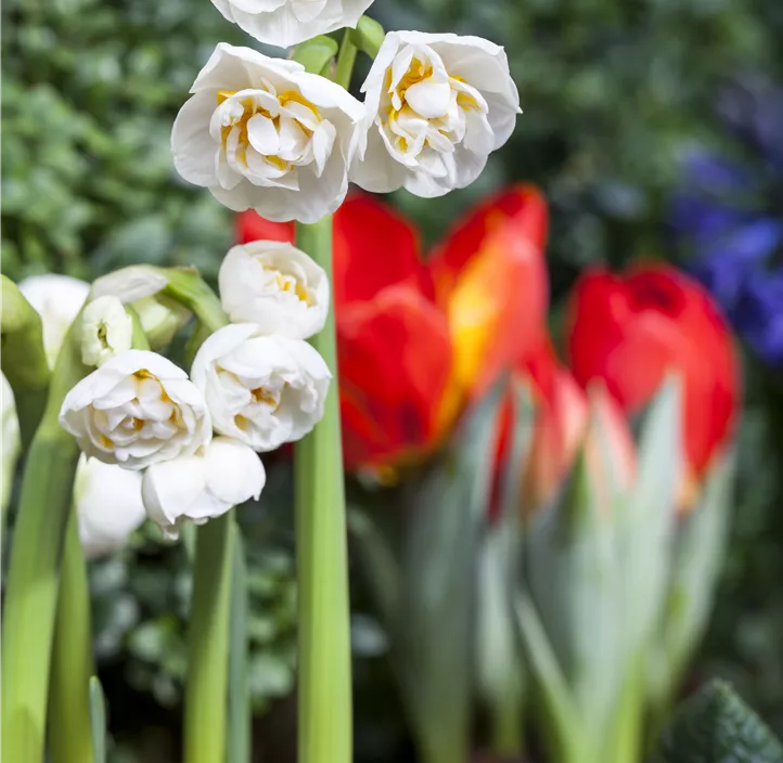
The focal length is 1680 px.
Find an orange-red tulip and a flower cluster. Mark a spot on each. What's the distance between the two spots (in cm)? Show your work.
Orange-red tulip: at (657, 347), depth ≈ 57.5 cm
Flower cluster: at (216, 392), depth ≈ 34.0 cm
Difference across the image ≈ 12.7 cm
Depth difference = 57.5 - 34.0 = 23.5 cm
Distance = sqrt(difference across the image^2 + depth difference^2) = sqrt(12.7^2 + 23.5^2) = 26.7 cm
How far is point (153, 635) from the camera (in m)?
0.49
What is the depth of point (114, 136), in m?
0.51
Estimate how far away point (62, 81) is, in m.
0.50
